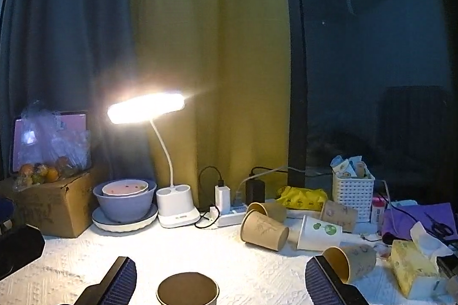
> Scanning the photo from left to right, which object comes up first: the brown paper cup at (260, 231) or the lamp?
The lamp
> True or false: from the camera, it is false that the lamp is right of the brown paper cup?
True
